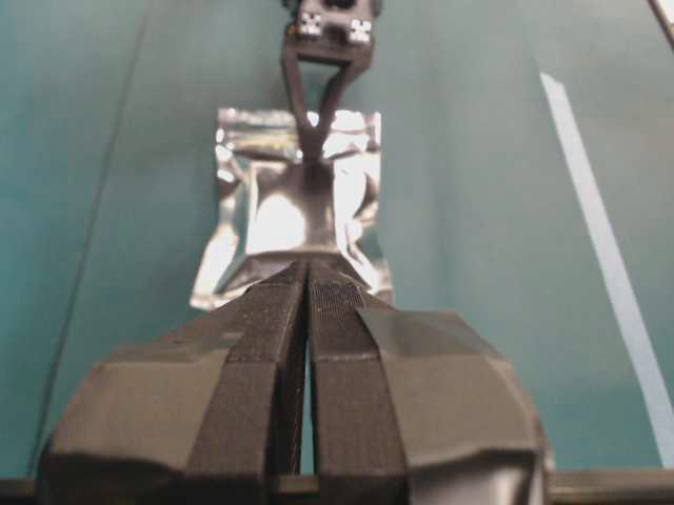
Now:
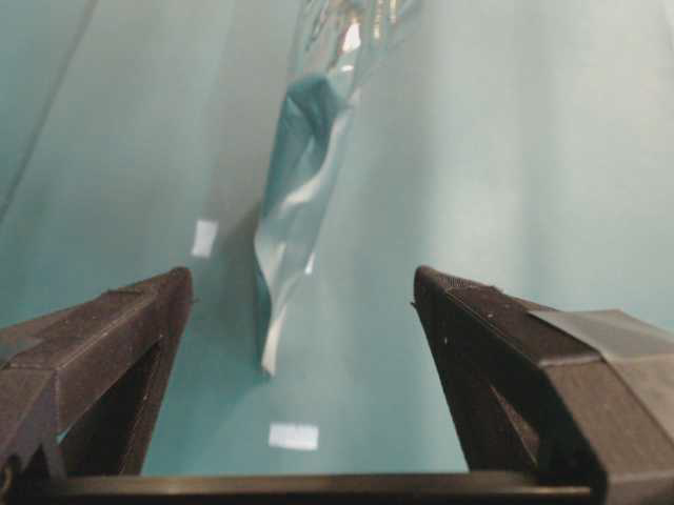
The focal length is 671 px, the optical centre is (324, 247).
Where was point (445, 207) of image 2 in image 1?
[380, 217]
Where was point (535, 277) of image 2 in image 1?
[442, 252]
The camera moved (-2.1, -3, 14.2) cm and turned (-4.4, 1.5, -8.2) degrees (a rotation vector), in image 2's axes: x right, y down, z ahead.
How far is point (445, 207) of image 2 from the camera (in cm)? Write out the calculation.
Match in image 1: (380, 217)
Lens distortion: small
Without the rotation = (380, 217) rotated by (4.4, -1.5, 8.2) degrees = (370, 172)
Shift in x = 370 - 445 = -75 px
Pixels from centre = 370 - 324 = 46 px
Depth = (focal length · move right - pixels from centre · move ahead) / shift = (671 · (-2.1) - 46 · 14.2) / (-75) = (-1409.1 - 653.2) / (-75) = -2062.3 / (-75) = 27.5 cm
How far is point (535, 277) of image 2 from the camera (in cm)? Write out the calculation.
Match in image 1: (442, 252)
Lens distortion: small
Without the rotation = (442, 252) rotated by (4.4, -1.5, 8.2) degrees = (426, 216)
Shift in x = 426 - 535 = -109 px
Pixels from centre = 426 - 324 = 102 px
Depth = (focal length · move right - pixels from centre · move ahead) / shift = (671 · (-2.1) - 102 · 14.2) / (-109) = (-1409.1 - 1448.4) / (-109) = -2857.5 / (-109) = 26.2 cm
